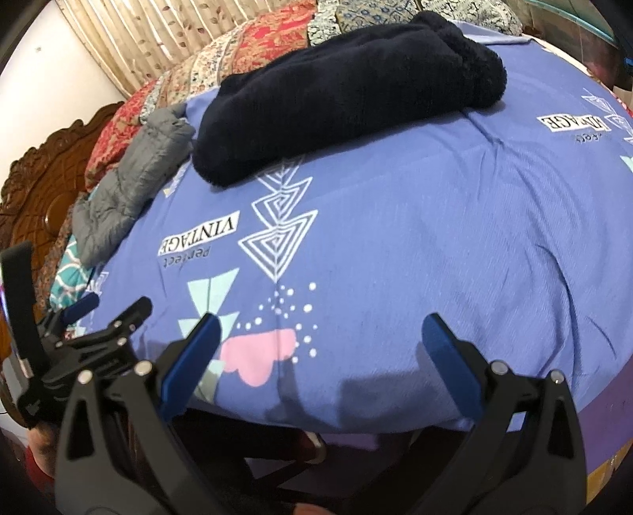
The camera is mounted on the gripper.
If you measured from the camera, would the spot at [302, 443] or the spot at [208, 391] be closer? -> the spot at [208, 391]
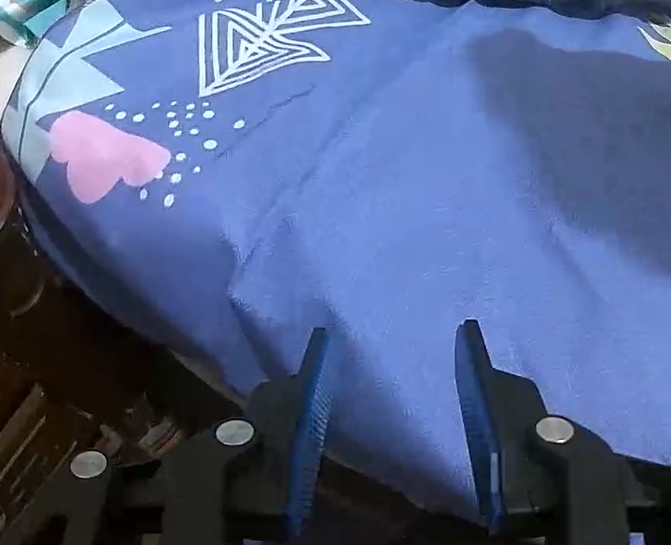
If you measured from the camera, would the spot at [166, 39] or the spot at [585, 391] be closer? -> the spot at [585, 391]
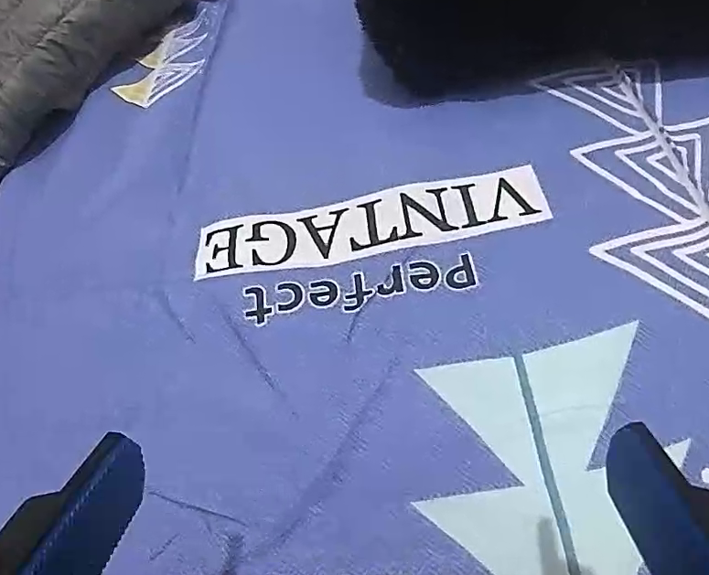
If you measured from the camera, would the spot at [295, 405] or the spot at [76, 101] be closer? -> the spot at [295, 405]
